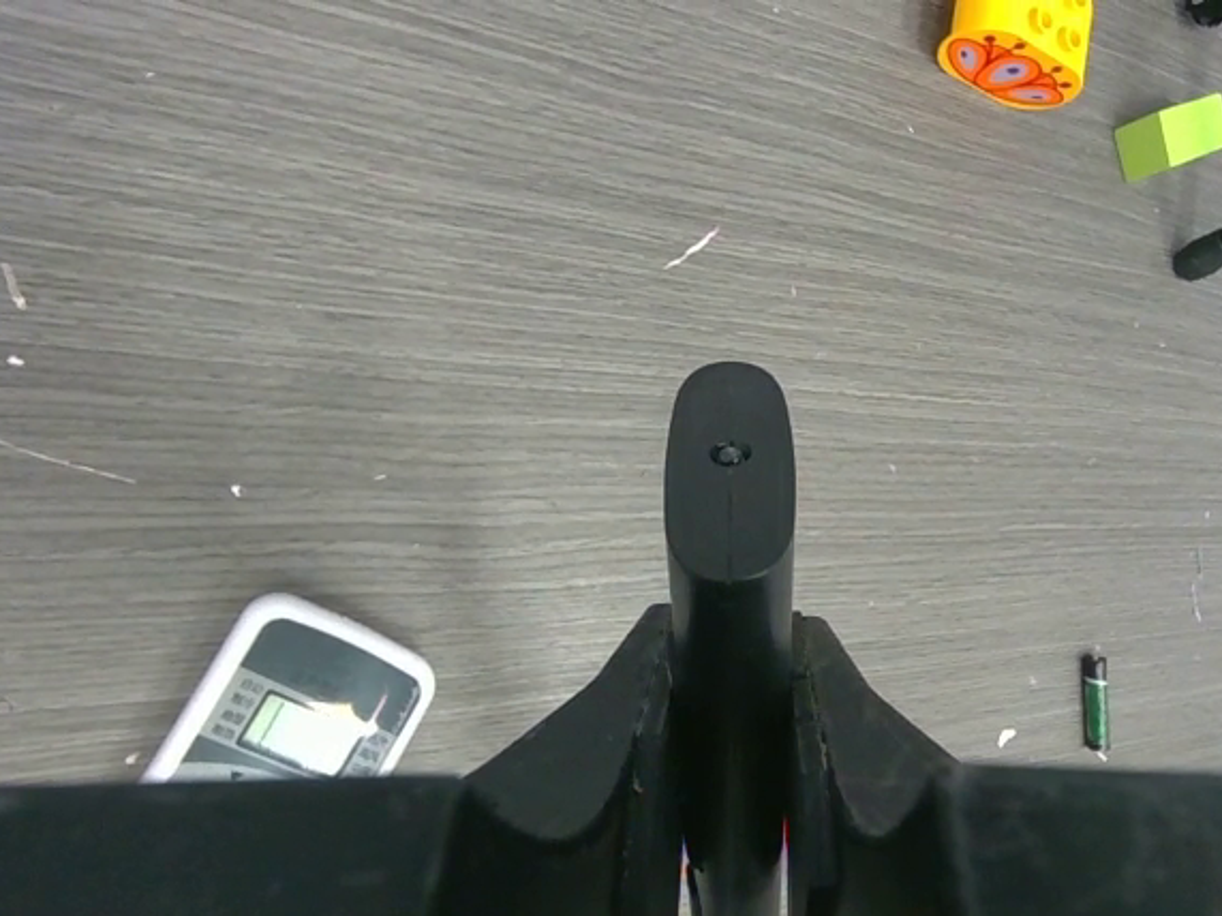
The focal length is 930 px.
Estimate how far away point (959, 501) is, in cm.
38.0
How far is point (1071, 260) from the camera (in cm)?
41.1
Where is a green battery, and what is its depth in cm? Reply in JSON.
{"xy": [1096, 728], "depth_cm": 42.0}
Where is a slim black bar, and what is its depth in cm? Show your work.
Position in the image: (730, 465)
Opposite edges: (673, 695), (790, 695)
Span in pixels = 790 - 673 = 117 px
True span ≈ 1.4 cm
Depth = focal length · true span / span in pixels = 930 · 1.4 / 117 = 11.1 cm
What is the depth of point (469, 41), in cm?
27.3
